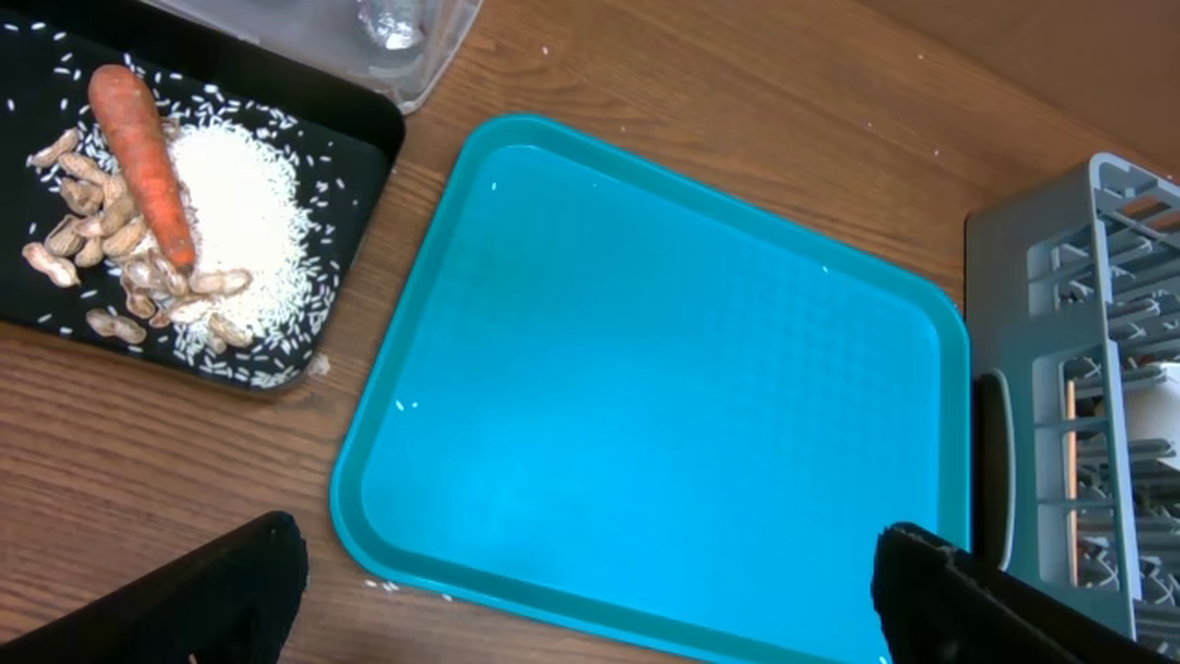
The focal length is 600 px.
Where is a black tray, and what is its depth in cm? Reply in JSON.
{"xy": [351, 130], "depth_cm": 37.3}
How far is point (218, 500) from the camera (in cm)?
29.9
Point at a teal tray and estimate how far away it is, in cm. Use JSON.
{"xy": [660, 417], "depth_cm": 38.5}
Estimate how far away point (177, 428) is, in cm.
30.4
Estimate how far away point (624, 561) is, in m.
0.350
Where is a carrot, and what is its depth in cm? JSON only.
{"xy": [120, 98], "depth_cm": 31.5}
